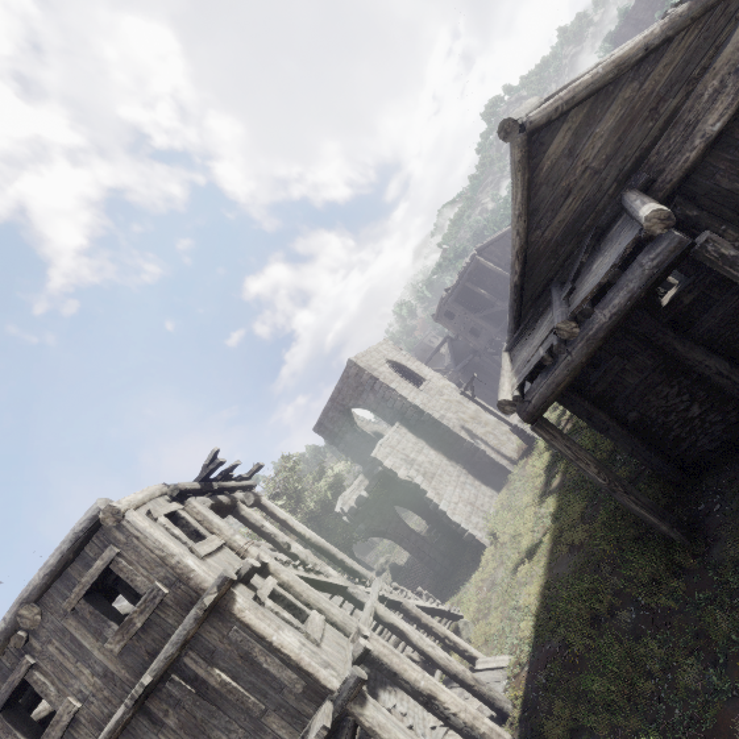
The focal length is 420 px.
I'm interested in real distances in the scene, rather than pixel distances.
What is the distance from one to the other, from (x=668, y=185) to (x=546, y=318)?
10.8 feet

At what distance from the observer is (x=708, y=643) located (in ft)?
22.6

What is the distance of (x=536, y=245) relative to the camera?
9867 mm

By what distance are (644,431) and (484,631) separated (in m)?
9.37

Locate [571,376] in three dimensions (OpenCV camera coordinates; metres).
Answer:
(4.09, 0.15, 8.48)

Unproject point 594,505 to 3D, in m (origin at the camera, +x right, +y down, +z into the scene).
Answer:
(7.38, 4.47, 13.57)

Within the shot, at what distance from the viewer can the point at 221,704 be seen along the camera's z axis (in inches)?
283

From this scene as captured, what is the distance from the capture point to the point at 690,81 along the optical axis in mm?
7597

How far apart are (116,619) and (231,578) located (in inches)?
94.1

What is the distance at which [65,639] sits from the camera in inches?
303

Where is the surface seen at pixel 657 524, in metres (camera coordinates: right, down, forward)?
(6.09, 3.30, 8.71)

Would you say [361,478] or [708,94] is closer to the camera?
[708,94]

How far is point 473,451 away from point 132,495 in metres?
18.7

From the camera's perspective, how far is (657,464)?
1014 centimetres

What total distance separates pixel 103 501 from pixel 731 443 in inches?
537

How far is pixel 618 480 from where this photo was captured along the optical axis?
895cm

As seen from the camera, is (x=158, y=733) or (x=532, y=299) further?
(x=532, y=299)

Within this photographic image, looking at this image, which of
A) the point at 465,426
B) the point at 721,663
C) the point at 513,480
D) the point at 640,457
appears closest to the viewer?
the point at 721,663

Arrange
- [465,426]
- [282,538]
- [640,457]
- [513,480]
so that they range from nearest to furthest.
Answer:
1. [640,457]
2. [282,538]
3. [513,480]
4. [465,426]

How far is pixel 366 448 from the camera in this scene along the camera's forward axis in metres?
26.7

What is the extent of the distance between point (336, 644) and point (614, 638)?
6.02m

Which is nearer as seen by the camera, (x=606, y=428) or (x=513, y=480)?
(x=606, y=428)

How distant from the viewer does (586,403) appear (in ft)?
34.8
